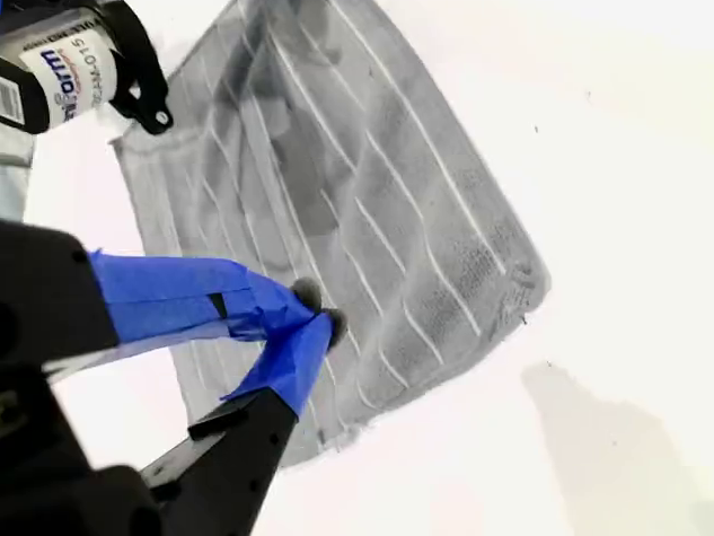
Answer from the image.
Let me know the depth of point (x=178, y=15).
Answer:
15.8 inches.
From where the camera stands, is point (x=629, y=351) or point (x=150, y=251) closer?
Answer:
Point (x=629, y=351).
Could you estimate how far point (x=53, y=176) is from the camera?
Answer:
22.3 inches.
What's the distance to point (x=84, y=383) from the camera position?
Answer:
19.5 inches.
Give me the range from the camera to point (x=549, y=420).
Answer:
8.6 inches.
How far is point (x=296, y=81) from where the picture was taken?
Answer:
12.2 inches.
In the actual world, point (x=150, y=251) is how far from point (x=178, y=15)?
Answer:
7.4 inches.
